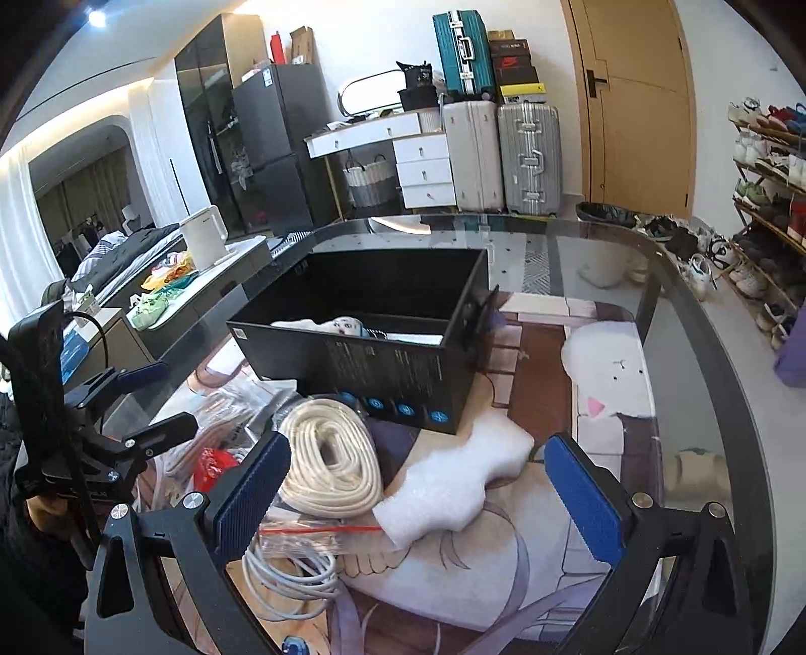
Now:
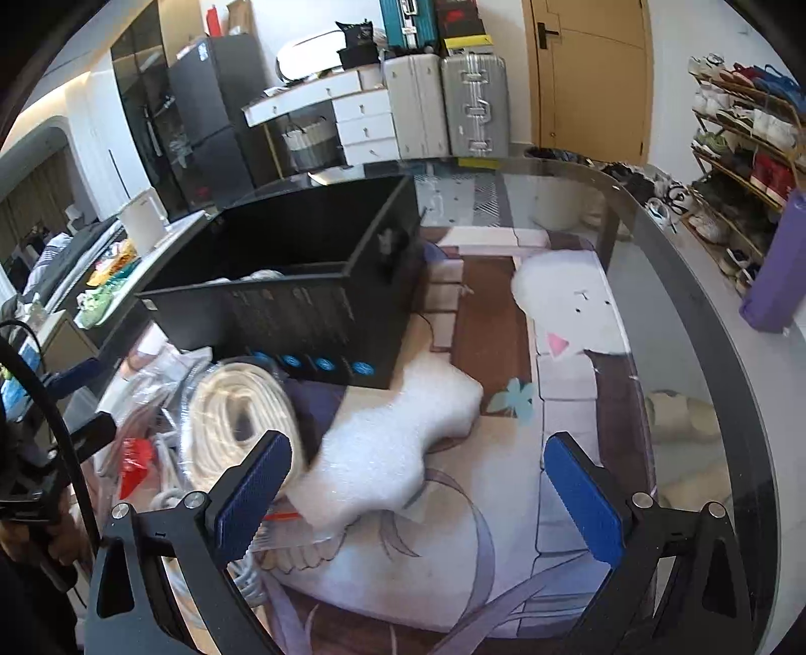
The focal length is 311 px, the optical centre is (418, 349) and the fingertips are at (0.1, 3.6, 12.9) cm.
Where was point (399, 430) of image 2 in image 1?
[466, 469]
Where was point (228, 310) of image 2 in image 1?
[326, 354]
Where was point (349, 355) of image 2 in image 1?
[429, 405]
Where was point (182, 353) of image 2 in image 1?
[262, 380]
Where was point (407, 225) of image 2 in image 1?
[481, 297]
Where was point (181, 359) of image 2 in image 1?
[263, 386]
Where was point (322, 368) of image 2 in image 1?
[403, 412]
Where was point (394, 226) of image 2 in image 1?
[472, 299]
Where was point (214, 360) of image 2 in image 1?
[303, 393]
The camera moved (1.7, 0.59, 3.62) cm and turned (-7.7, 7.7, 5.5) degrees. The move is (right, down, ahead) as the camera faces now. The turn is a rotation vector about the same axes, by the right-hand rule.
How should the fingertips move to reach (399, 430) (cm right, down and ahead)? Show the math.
In image 1: (466, 469)
Lens distortion: too large to triangulate
Estimated depth ≈ 11.8 cm
Right of the camera = (x - centre x) * depth / focal length = (399 - 418) * 11.8 / 311 = -0.7 cm
Down from the camera = (y - centre y) * depth / focal length = (430 - 349) * 11.8 / 311 = 3.1 cm
From the fingertips = (right, down, depth) - fingertips = (-0.7, 3.1, 11.8) - (0.1, 3.6, 12.9) = (-0.8, -0.5, -1.1) cm
Between the fingers? yes
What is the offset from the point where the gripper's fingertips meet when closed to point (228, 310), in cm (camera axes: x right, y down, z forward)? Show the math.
In image 1: (326, 354)
Lens distortion: too large to triangulate
Estimated depth ≈ 13.4 cm
Right of the camera ≈ -9.5 cm
Down from the camera ≈ -2.0 cm
From the fingertips = (right, down, depth) - fingertips = (-9.5, -2.0, 13.4) - (0.1, 3.6, 12.9) = (-9.6, -5.6, 0.5) cm
Between the fingers? no
